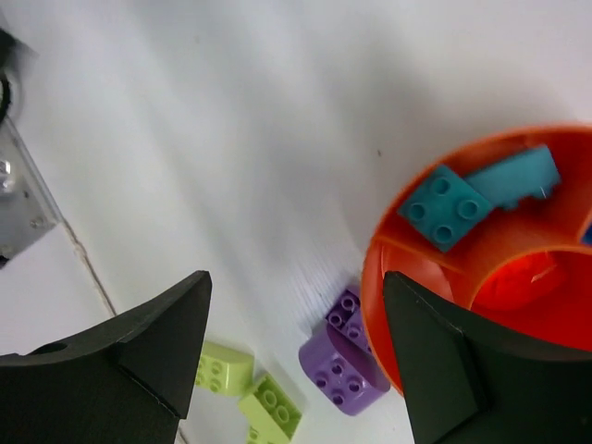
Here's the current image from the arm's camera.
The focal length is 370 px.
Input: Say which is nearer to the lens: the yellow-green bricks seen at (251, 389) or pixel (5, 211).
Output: The yellow-green bricks seen at (251, 389).
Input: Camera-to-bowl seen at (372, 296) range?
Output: Depth: 17.9 cm.
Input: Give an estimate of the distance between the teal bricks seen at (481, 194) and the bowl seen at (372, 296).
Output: About 7.1 cm apart.
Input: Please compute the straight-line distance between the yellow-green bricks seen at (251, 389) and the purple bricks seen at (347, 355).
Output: Somewhere around 9.2 cm.
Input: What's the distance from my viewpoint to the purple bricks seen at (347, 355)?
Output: 24.7 cm from the camera.
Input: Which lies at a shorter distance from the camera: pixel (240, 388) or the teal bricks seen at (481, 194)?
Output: That's the teal bricks seen at (481, 194).
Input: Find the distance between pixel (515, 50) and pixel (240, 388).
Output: About 31.3 cm, straight-line.
